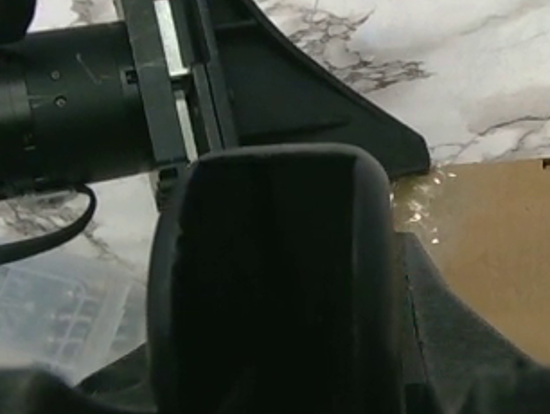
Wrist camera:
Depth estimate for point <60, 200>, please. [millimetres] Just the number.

437

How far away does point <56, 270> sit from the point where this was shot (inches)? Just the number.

15.9

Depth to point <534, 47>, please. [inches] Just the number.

13.4

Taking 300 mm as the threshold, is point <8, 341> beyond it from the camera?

yes

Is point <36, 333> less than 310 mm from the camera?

no

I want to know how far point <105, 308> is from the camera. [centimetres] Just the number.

38.1

